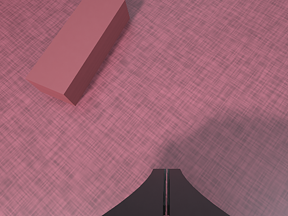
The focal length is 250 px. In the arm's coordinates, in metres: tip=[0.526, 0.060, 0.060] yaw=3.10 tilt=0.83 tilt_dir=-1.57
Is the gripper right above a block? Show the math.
Block: at (79, 49)
Going straight down, the gripper lands at: (169, 179)
Error right in the image ≈ -0.066 m
Error up in the image ≈ 0.090 m
Image right, in the arm's axes = (cos(yaw), sin(yaw)) = (cos(3.10), sin(3.10)) = (-0.999, 0.042)
Image up, in the arm's axes = (-sin(yaw), cos(yaw)) = (-0.042, -0.999)
Move = error right · image right + error up · image up = -0.066 · (-0.999, 0.042) + 0.090 · (-0.042, -0.999) = (0.062, -0.093) m
Goal = tip + move = (0.526, 0.060) + (0.062, -0.093) = (0.588, -0.033) m
Length of the move = √(0.062² + (-0.093)²) = 0.112 m
Lined up (within 0.02 m)? 0.112 ≥ 0.02, so no
